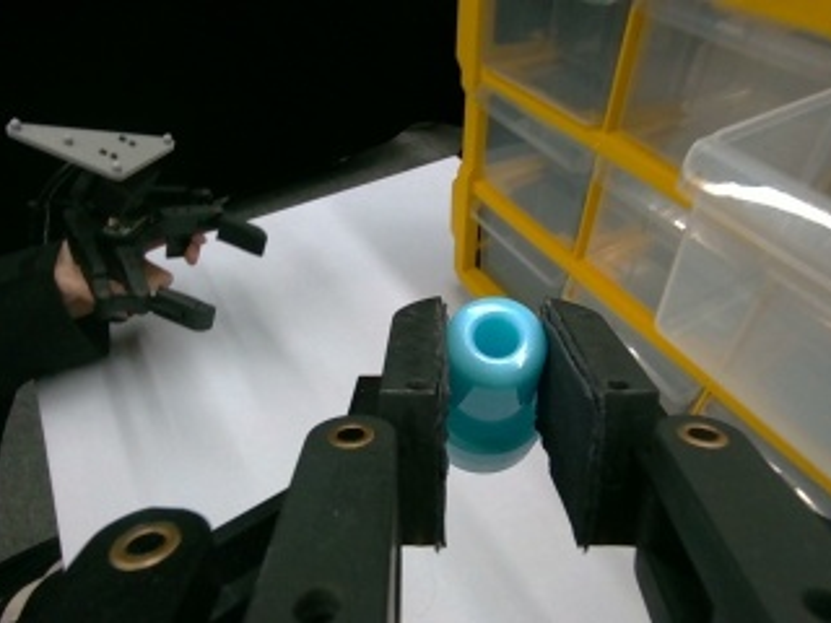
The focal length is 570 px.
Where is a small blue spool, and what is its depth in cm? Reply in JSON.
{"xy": [492, 382], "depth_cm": 9.2}
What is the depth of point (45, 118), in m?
1.19
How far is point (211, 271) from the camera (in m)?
0.56
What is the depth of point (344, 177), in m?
1.73
